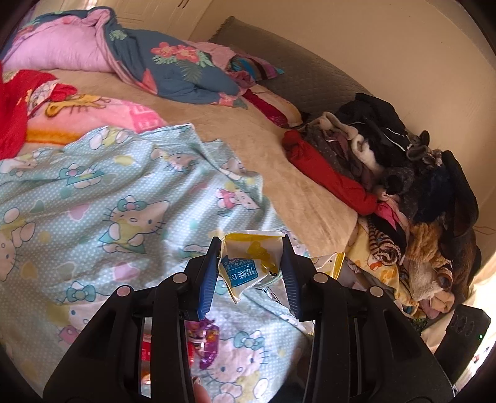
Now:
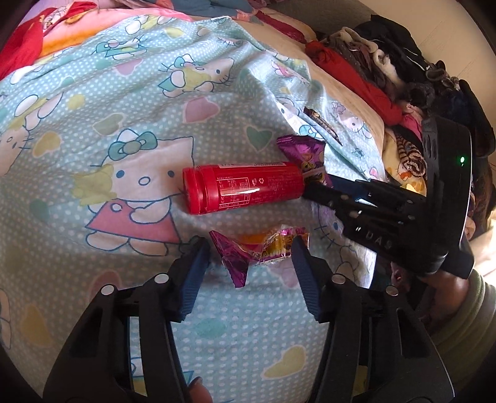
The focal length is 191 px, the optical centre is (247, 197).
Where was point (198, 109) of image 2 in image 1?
[123, 272]
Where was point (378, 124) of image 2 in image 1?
[345, 224]
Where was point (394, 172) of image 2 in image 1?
[363, 264]
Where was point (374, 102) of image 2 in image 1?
[346, 197]
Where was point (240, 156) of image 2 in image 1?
hidden
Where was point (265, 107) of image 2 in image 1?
hidden
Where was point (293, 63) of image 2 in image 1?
[245, 182]
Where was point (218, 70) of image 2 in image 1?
[149, 220]
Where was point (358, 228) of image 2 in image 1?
moved
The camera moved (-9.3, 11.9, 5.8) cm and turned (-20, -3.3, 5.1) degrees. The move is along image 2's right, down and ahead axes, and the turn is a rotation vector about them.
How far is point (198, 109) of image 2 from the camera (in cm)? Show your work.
In image 1: (123, 272)
Lens distortion: too large to triangulate
Depth ≈ 16.7 cm
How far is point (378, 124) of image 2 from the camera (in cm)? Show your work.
In image 1: (345, 224)
Lens distortion: too large to triangulate
Depth ≈ 55.6 cm
